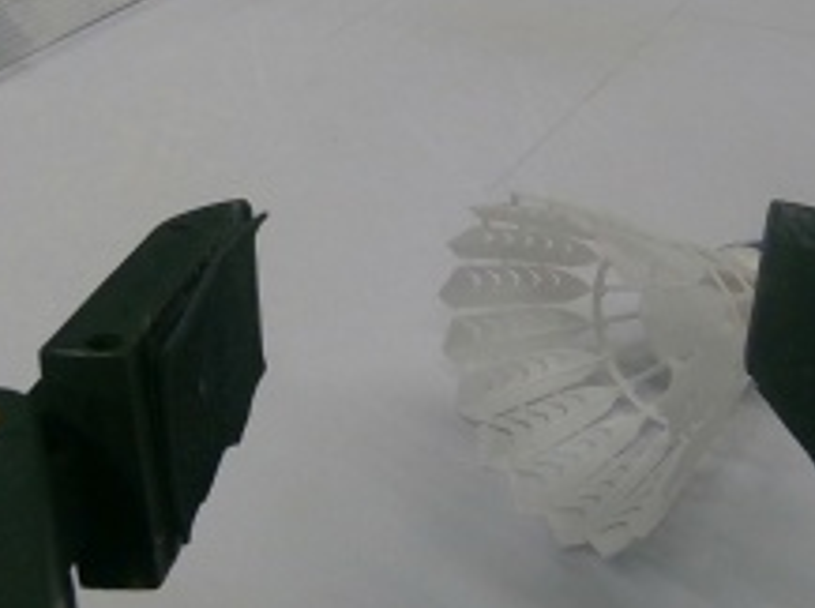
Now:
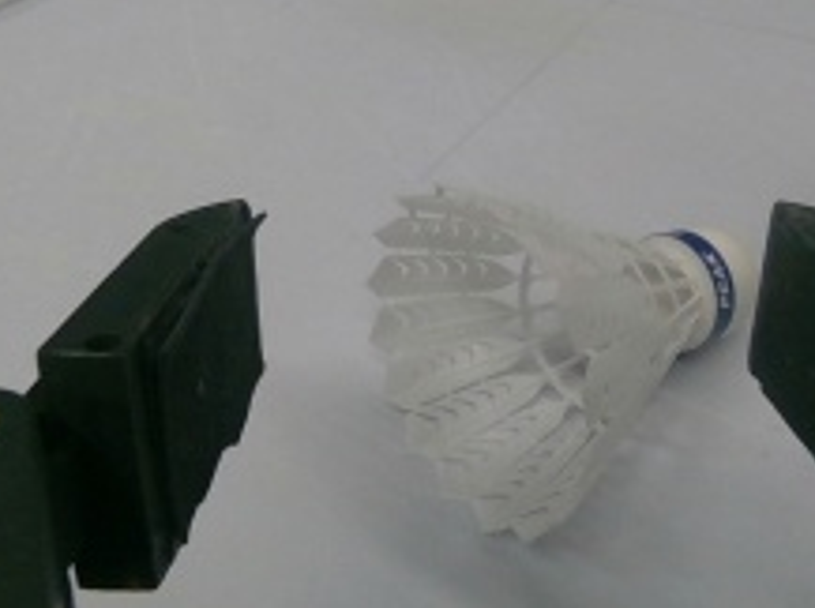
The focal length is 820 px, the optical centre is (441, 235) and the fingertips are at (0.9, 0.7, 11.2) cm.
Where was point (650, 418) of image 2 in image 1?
[729, 432]
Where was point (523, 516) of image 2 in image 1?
[601, 530]
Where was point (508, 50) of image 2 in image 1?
[574, 62]
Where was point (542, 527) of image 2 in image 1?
[621, 542]
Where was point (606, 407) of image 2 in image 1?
[689, 419]
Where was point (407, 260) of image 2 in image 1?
[480, 271]
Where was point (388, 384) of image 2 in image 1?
[460, 396]
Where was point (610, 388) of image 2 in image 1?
[692, 400]
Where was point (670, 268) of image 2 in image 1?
[748, 277]
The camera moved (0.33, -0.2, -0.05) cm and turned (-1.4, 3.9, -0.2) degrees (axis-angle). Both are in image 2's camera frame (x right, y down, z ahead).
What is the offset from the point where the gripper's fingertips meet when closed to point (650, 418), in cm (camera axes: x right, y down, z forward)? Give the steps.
Match in image 1: (729, 432)
Lens distortion: small, but the point shifts too little to triangulate reliably
Estimated depth ≈ 17.1 cm
Right of the camera = (x − centre x) × depth / focal length = (650 − 441) × 17.1 / 820 = 4.4 cm
Down from the camera = (y − centre y) × depth / focal length = (418 − 235) × 17.1 / 820 = 3.8 cm
From the fingertips = (right, down, depth) − fingertips = (4.4, 3.8, 17.1) − (0.9, 0.7, 11.2) = (3.5, 3.1, 5.9) cm
Would closing now pinch that exact spot? no
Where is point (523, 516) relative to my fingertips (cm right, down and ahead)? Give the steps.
Match in image 1: (601, 530)
Lens distortion: small
With the camera's turn undone = (601, 530) rotated by (1.4, -3.9, 0.2) degrees = (542, 505)
Parallax in x = 542 − 523 = 19 px
Pixels from centre = 542 − 441 = 101 px
Depth = (focal length × move right − pixels from centre × move ahead) / parallax = (820 × 0.33 − 101 × (-0.05)) / 19 = (270.6 − (-5.05)) / 19 = 275.65 / 19 = 14.5 cm
Right of the camera = (x − centre x) × depth / focal length = (523 − 441) × 14.5 / 820 = 1.4 cm
Down from the camera = (y − centre y) × depth / focal length = (516 − 235) × 14.5 / 820 = 5.0 cm
From the fingertips = (right, down, depth) − fingertips = (1.4, 5.0, 14.5) − (0.9, 0.7, 11.2) = (0.5, 4.3, 3.3) cm
Would closing now pinch that exact spot? no
